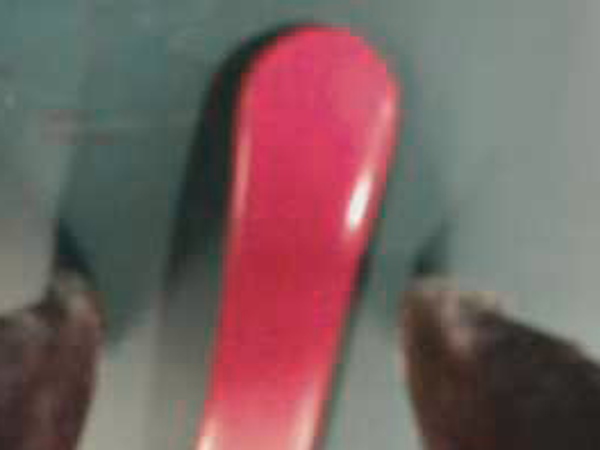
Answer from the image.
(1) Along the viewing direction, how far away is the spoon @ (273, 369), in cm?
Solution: Close to 17.5 cm.
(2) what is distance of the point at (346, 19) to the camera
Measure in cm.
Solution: Around 16.7 cm.
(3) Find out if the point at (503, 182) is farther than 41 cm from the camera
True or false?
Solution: false
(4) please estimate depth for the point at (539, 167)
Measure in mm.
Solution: Its depth is about 171 mm.
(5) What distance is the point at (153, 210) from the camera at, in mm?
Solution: Looks like 172 mm.
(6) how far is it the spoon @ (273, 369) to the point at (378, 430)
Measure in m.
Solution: They're about 0.016 m apart.
